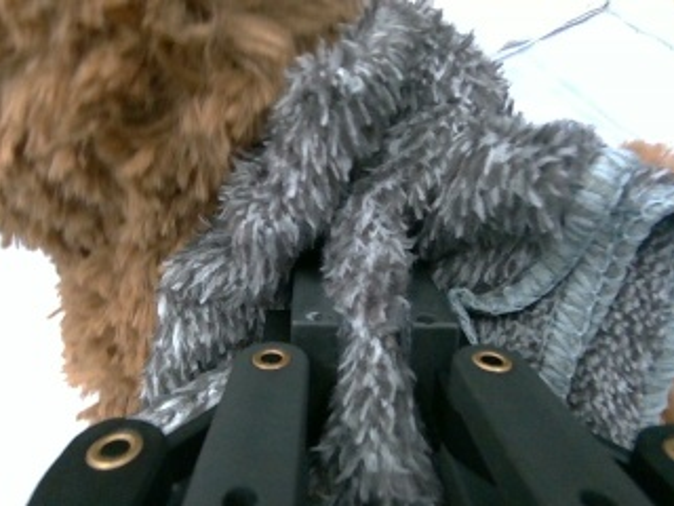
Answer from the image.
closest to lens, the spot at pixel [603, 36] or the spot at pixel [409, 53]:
the spot at pixel [409, 53]
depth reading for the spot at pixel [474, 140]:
9 cm
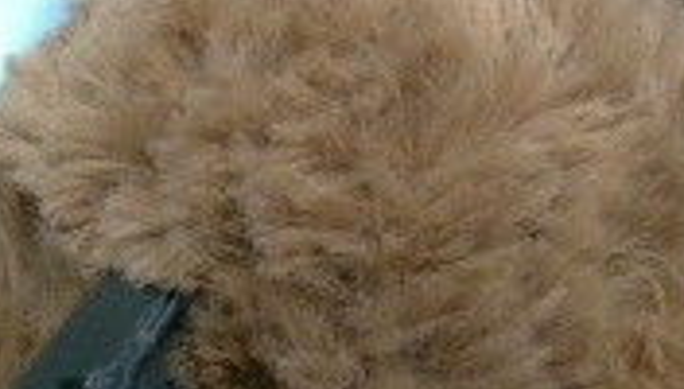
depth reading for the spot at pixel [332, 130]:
9 cm
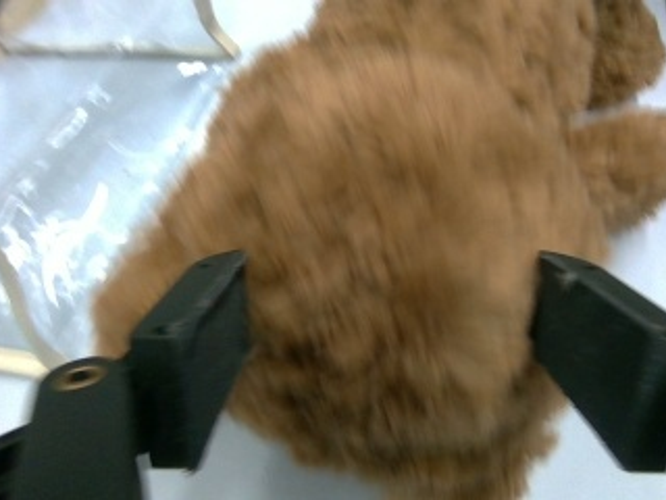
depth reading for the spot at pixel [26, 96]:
34 cm
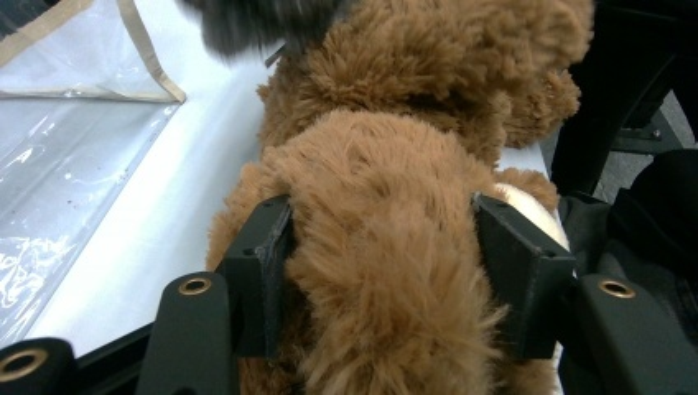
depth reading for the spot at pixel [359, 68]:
15 cm
